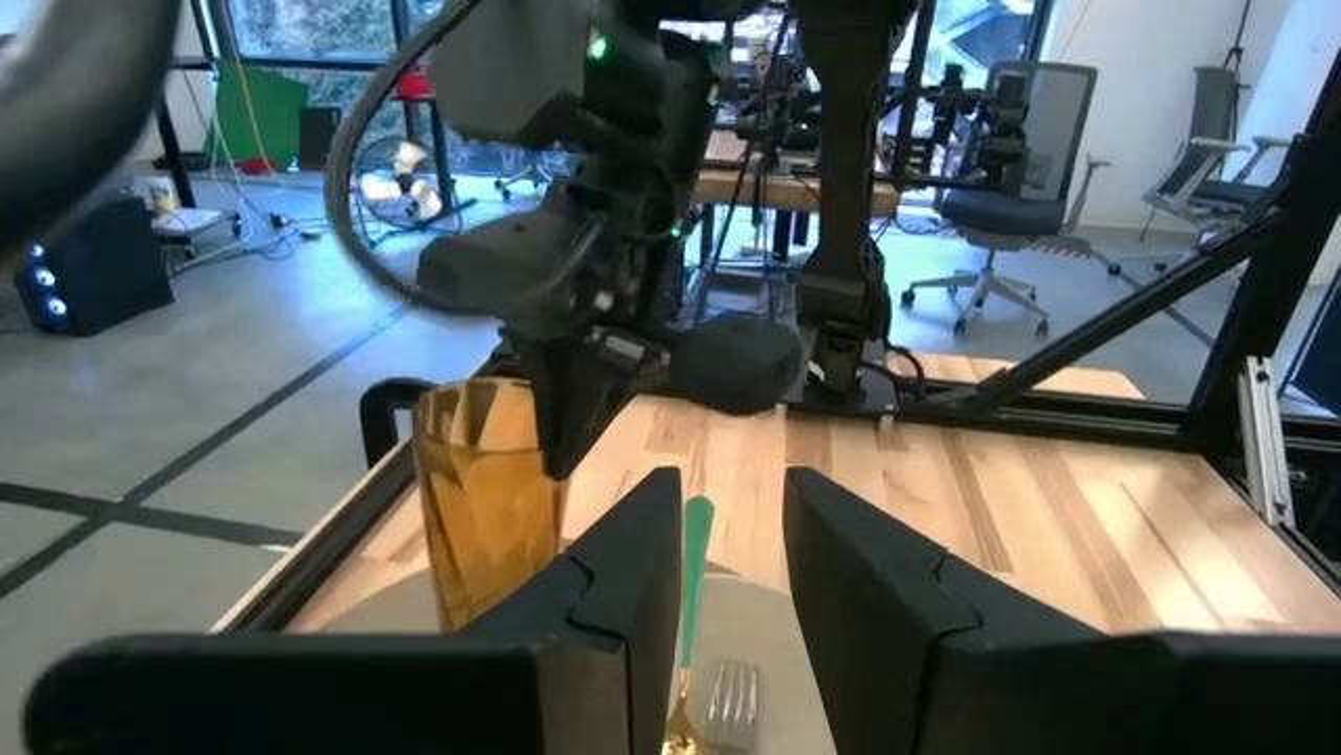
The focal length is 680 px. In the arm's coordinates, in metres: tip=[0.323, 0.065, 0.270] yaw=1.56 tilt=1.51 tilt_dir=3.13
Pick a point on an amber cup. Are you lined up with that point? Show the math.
Amber cup: pixel (510, 481)
Spot straight below the gripper: below the picture
Offset right in the picture: about -0.094 m
Offset up in the picture: about 0.193 m
Picture right, in the arm's axes = (cos(yaw), sin(yaw)) = (cos(1.56), sin(1.56)) = (0.011, 1.000)
Picture up, in the arm's axes = (-sin(yaw), cos(yaw)) = (-1.000, 0.011)
Move = offset right * picture right + offset up * picture up = -0.094 * (0.011, 1.000) + 0.193 * (-1.000, 0.011) = (-0.194, -0.092) m
New position = tip + move = (0.323, 0.065) + (-0.194, -0.092) = (0.129, -0.027) m
Distance to move = sqrt((-0.194)^2 + (-0.092)^2) = 0.215 m
Lined up (within 0.02 m)? 0.215 >= 0.02, so no
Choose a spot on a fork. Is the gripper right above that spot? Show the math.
Fork: pixel (734, 703)
Spot straight below the gripper: below the picture
Offset right in the picture: about 0.018 m
Offset up in the picture: about 0.190 m
Picture right, in the arm's axes = (cos(yaw), sin(yaw)) = (cos(1.56), sin(1.56)) = (0.011, 1.000)
Picture up, in the arm's axes = (-sin(yaw), cos(yaw)) = (-1.000, 0.011)
Move = offset right * picture right + offset up * picture up = 0.018 * (0.011, 1.000) + 0.190 * (-1.000, 0.011) = (-0.190, 0.020) m
New position = tip + move = (0.323, 0.065) + (-0.190, 0.020) = (0.133, 0.085) m
Distance to move = sqrt((-0.190)^2 + 0.020^2) = 0.191 m
Lined up (within 0.02 m)? 0.191 >= 0.02, so no
